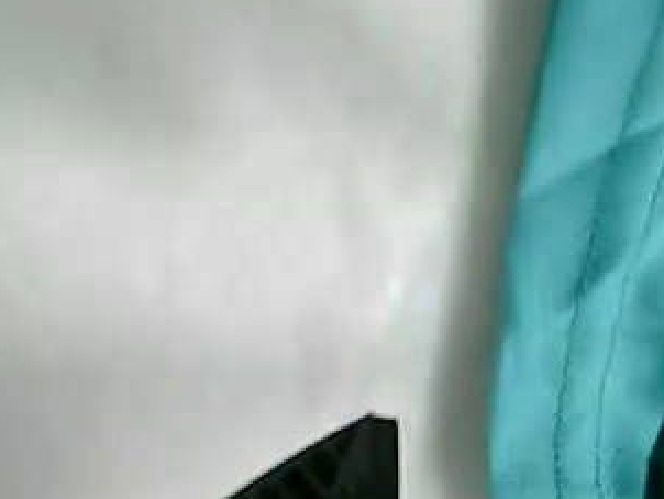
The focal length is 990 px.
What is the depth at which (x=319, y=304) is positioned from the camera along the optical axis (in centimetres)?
16.4

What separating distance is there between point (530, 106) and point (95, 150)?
6.5cm

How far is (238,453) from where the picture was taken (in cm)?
18.0

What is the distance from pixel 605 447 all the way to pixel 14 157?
106mm

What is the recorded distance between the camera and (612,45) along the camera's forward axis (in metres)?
0.138

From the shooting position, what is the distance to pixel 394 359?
0.168 m

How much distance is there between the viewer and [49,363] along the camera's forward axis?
0.173 metres

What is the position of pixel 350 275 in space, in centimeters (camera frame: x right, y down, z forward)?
(0.3, 0.4, 16.2)

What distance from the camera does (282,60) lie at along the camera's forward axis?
0.481 feet

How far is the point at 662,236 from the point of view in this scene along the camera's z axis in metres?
0.150

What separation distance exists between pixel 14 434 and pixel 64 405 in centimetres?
1.1

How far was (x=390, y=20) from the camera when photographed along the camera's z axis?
0.468 ft

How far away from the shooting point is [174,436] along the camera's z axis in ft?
0.586

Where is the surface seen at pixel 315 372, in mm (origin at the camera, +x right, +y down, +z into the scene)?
(-3, 21, 171)

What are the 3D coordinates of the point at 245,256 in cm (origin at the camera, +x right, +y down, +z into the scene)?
(-1.4, 0.1, 16.1)

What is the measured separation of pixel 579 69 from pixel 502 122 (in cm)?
1.4

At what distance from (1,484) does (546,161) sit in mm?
114

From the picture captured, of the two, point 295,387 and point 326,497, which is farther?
point 295,387

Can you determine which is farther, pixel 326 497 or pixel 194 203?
pixel 194 203
